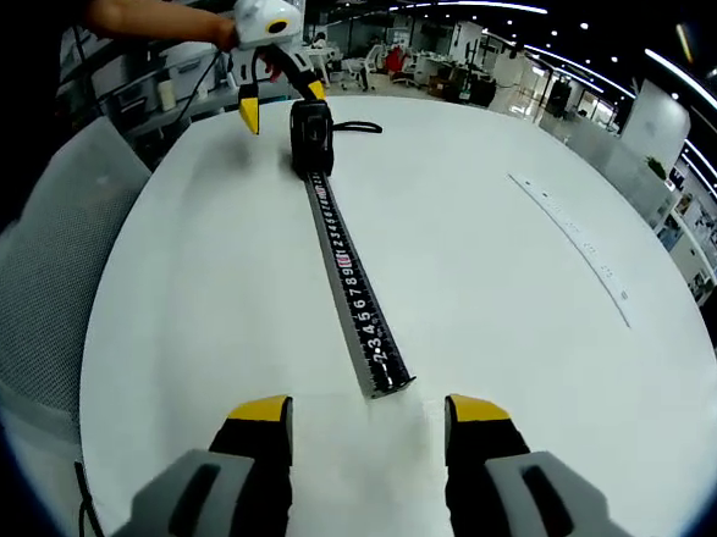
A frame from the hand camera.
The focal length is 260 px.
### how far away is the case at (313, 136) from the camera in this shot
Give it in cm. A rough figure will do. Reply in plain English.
The case at (313, 136) appears at a camera distance of 25 cm.

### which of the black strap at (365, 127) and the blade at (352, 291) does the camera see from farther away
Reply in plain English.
When the black strap at (365, 127) and the blade at (352, 291) are compared by camera distance, the farther is the black strap.

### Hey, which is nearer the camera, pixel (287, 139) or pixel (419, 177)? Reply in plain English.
Weighing pixel (287, 139) against pixel (419, 177) for camera distance, the nearer is pixel (419, 177).

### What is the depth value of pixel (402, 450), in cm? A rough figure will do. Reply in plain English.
The photo places pixel (402, 450) at a depth of 12 cm.

